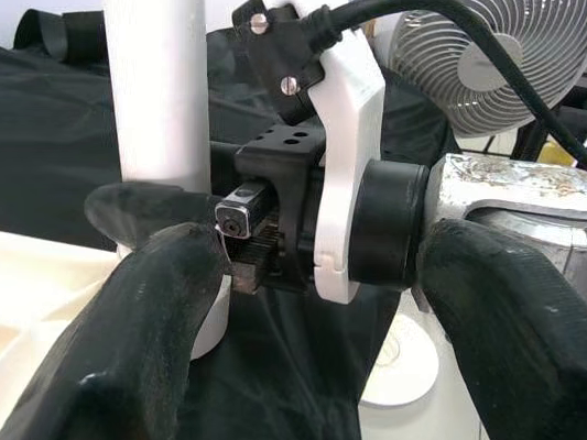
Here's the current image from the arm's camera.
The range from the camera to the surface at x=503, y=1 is 46 centimetres.
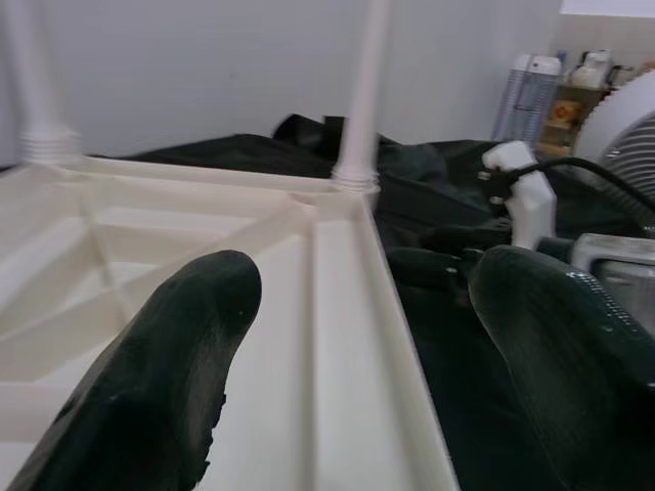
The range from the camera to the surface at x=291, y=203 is 36 centimetres.
